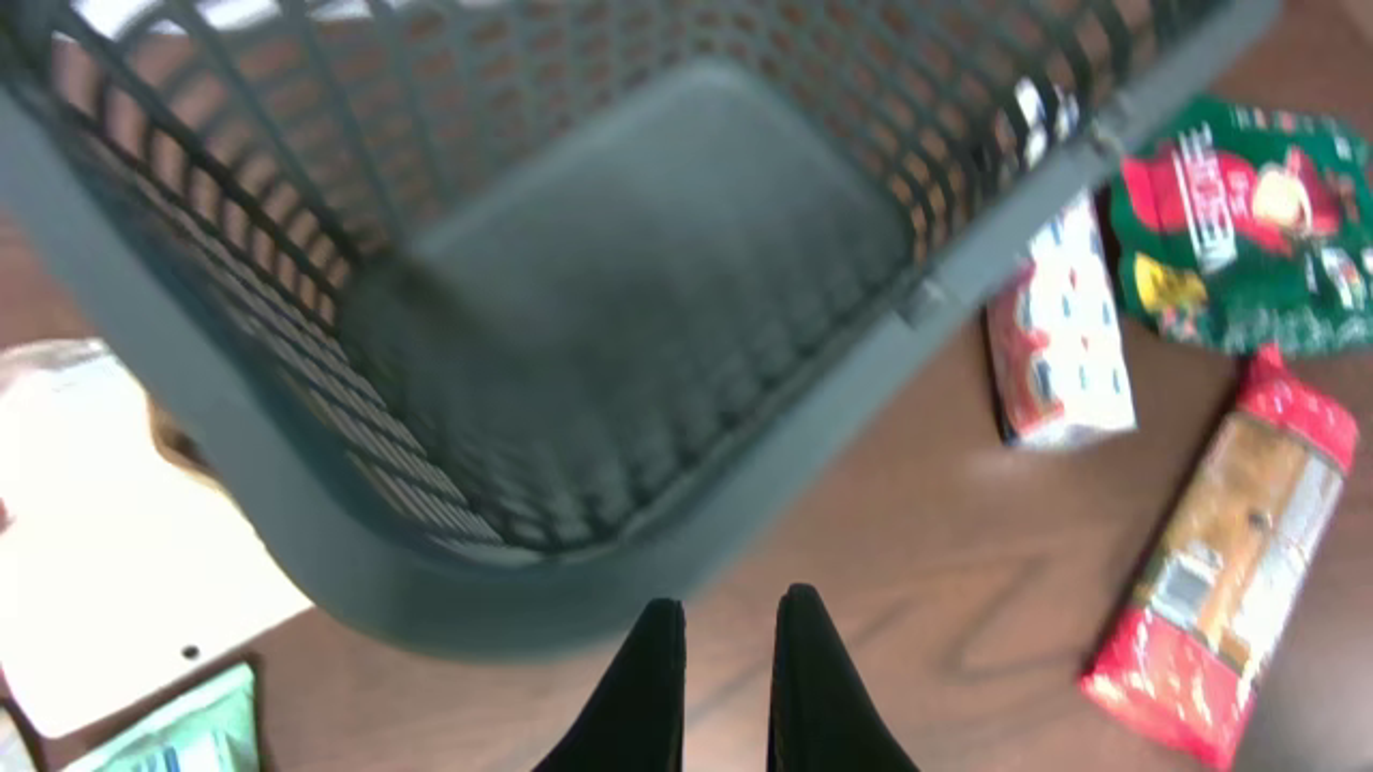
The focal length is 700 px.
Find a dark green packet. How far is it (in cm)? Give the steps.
Pixel: (1241, 202)
Edges: (1242, 106), (1242, 352)
Apparent span = 352 − 106 = 246 px
Actual span ≈ 19.8 cm
Depth = focal length × actual span ÷ apparent span = 700 × 19.8 ÷ 246 = 56.3 cm
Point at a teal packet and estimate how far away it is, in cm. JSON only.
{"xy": [198, 736], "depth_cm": 33.6}
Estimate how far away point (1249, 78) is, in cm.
67.4
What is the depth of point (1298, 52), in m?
0.698
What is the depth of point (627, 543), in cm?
16.1
